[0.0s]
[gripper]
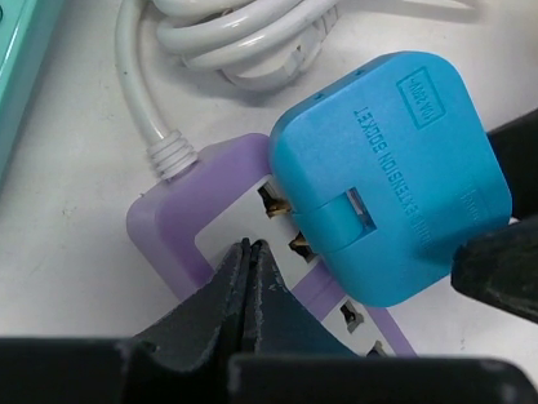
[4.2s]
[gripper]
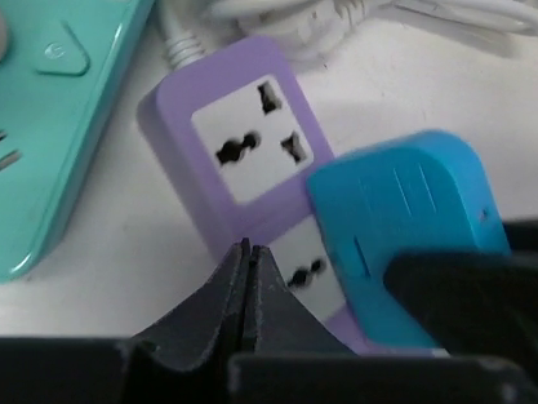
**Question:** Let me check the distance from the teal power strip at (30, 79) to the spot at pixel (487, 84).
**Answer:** Straight line: 21.3 centimeters.

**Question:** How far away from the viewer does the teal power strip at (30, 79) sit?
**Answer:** I'd say 13.2 centimeters.

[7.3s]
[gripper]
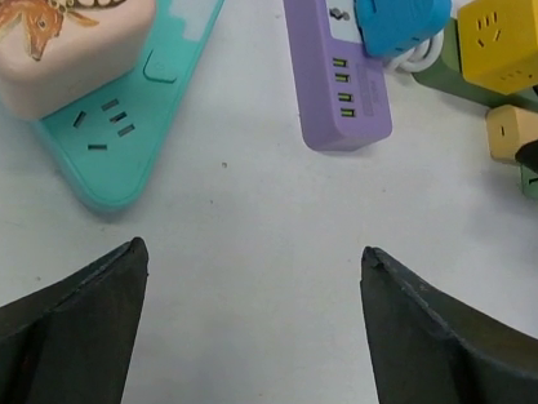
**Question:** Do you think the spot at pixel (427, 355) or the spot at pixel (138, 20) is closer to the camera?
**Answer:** Should be the spot at pixel (427, 355).

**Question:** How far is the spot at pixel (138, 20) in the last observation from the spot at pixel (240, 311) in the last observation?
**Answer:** About 16.2 centimeters apart.

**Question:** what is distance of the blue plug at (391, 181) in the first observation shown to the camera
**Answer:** Around 14.1 centimeters.

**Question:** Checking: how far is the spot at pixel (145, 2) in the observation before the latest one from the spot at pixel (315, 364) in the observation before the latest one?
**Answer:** approx 13.7 centimeters

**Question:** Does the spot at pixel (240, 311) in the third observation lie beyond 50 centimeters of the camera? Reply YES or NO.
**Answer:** NO.

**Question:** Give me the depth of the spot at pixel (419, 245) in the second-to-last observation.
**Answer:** Close to 14.3 centimeters.

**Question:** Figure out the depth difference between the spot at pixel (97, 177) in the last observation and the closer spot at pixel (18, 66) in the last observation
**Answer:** The gap is 6.0 centimeters.

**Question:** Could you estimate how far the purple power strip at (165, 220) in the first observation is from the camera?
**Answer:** Around 14.3 centimeters.

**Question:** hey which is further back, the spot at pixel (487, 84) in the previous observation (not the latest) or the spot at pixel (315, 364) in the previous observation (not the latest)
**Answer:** The spot at pixel (487, 84) in the previous observation (not the latest), I'd say.

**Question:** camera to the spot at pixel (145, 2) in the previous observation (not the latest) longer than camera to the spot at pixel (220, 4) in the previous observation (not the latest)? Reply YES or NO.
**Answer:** NO.

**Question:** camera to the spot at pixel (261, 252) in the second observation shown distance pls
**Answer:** About 13.6 centimeters from the camera.

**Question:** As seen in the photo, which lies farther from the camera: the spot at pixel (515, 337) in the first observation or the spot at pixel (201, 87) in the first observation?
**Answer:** The spot at pixel (515, 337) in the first observation, it's more distant.

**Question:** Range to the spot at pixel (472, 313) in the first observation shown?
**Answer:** Around 24.2 centimeters.

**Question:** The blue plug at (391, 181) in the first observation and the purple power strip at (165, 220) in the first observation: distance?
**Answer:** I'd say 6.4 centimeters.

